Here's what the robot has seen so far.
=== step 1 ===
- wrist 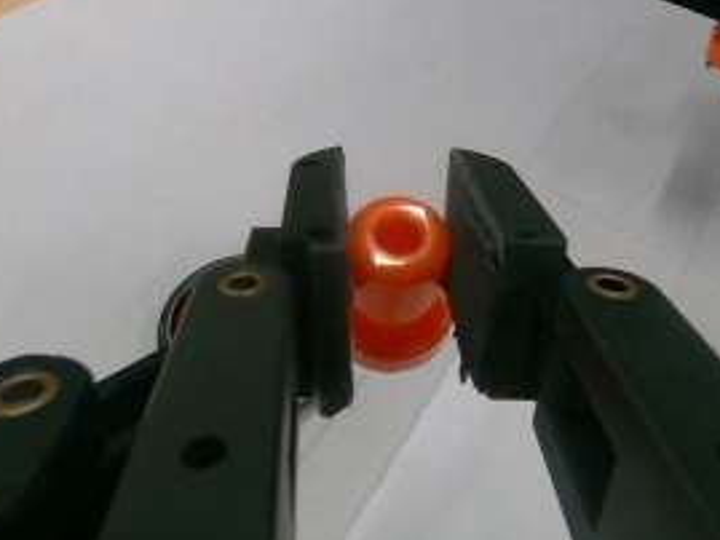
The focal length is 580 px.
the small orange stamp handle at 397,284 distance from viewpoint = 4.0 inches
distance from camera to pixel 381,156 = 11.7 inches
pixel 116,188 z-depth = 10.4 inches
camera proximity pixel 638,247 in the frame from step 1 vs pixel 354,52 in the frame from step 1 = Pixel 638,247 in the frame from step 1
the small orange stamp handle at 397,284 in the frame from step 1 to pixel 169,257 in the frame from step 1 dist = 6.6 inches
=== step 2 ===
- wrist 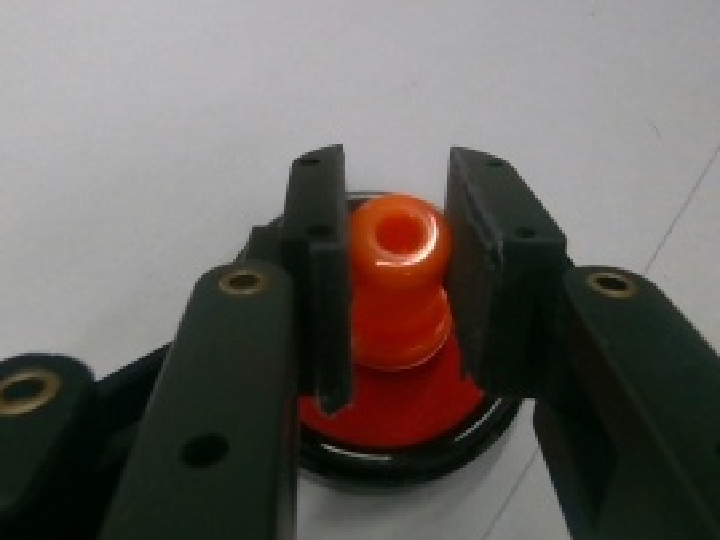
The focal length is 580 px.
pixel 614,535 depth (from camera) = 2.4 inches
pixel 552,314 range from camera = 3.1 inches
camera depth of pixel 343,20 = 7.6 inches
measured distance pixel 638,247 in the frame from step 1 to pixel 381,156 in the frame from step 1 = 5.2 inches
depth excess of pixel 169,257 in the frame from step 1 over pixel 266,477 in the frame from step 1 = 7.7 inches
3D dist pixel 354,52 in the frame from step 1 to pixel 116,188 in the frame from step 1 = 6.5 inches
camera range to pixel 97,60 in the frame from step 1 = 12.4 inches
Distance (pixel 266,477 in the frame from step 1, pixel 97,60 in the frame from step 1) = 12.8 inches
